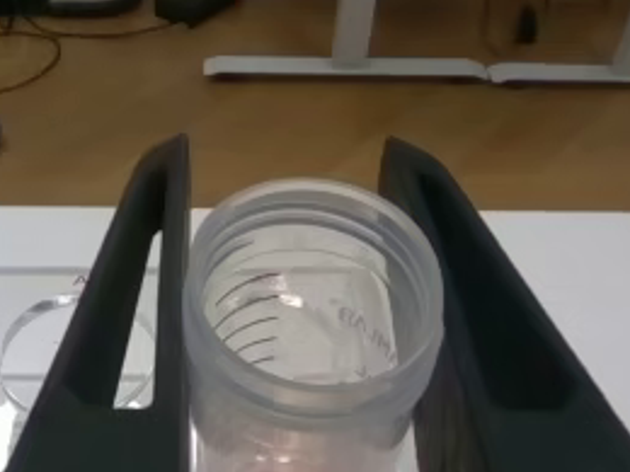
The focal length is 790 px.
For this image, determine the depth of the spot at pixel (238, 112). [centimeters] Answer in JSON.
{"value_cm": 152.3}
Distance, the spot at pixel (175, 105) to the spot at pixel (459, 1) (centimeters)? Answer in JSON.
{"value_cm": 82.7}
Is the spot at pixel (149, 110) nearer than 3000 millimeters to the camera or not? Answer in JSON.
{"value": true}
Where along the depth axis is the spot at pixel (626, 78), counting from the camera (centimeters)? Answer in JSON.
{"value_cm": 170.8}
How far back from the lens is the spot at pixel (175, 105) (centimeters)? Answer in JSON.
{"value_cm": 151.7}
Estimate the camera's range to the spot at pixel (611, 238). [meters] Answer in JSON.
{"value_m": 0.285}
